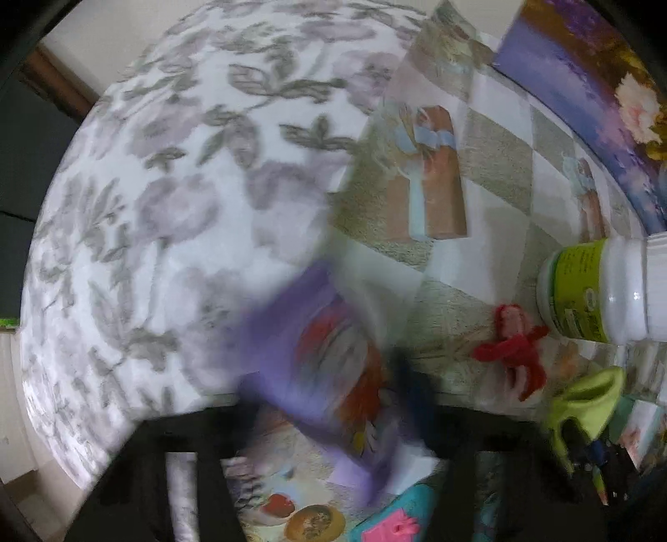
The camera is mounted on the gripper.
From the camera, how far is the point at (180,461), in inches?
4.6

From the camera, how far is the point at (172,150), in inches?
5.2

From the camera, how far is the point at (321,338), in inches?
3.6

From the camera, how far is the point at (551,296), in inches?
4.3

From the camera, how far is the point at (434,208), in inches?
5.0

From the camera, how far is the point at (385,245), in inches?
4.8

What's the depth of the point at (352,191) in this frame, in inches?
4.4

How far is the point at (434,208) to the point at (385,245), in inches?
1.5

